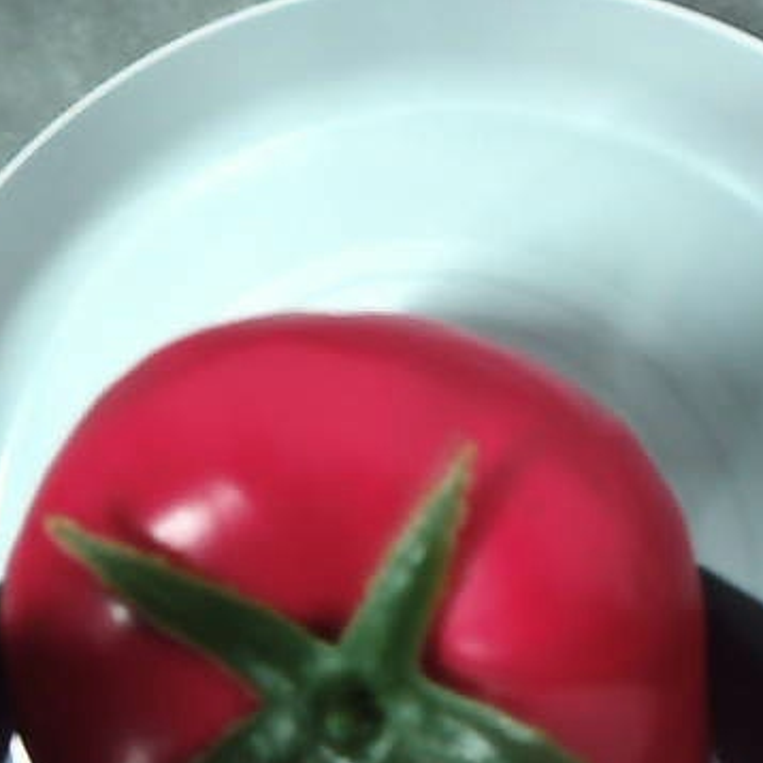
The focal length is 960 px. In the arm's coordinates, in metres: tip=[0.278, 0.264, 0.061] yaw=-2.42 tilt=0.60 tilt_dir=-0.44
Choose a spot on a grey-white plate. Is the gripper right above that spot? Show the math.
Grey-white plate: pixel (512, 139)
Spot straight below the gripper: (365, 598)
Offset right in the image ≈ 0.017 m
Offset up in the image ≈ 0.071 m
Image right, in the arm's axes = (cos(yaw), sin(yaw)) = (cos(-2.42), sin(-2.42)) = (-0.751, -0.661)
Image up, in the arm's axes = (-sin(yaw), cos(yaw)) = (0.661, -0.751)
Move = offset right × image right + offset up × image up = 0.017 × (-0.751, -0.661) + 0.071 × (0.661, -0.751) = (0.034, -0.065) m
Goal = tip + move = (0.278, 0.264) + (0.034, -0.065) = (0.312, 0.199) m
Distance to move = √(0.034² + (-0.065)²) = 0.073 m
Lined up (within 0.02 m)? 0.073 ≥ 0.02, so no
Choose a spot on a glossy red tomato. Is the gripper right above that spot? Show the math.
Glossy red tomato: pixel (363, 523)
Spot straight below the gripper: (365, 598)
Offset right in the image ≈ 0.008 m
Offset up in the image ≈ 0.009 m
Image right, in the arm's axes = (cos(yaw), sin(yaw)) = (cos(-2.42), sin(-2.42)) = (-0.751, -0.661)
Image up, in the arm's axes = (-sin(yaw), cos(yaw)) = (0.661, -0.751)
Move = offset right × image right + offset up × image up = 0.008 × (-0.751, -0.661) + 0.009 × (0.661, -0.751) = (0.000, -0.012) m
Goal = tip + move = (0.278, 0.264) + (0.000, -0.012) = (0.278, 0.252) m
Distance to move = √(0.000² + (-0.012)²) = 0.012 m
Lined up (within 0.02 m)? 0.012 < 0.02, so yes
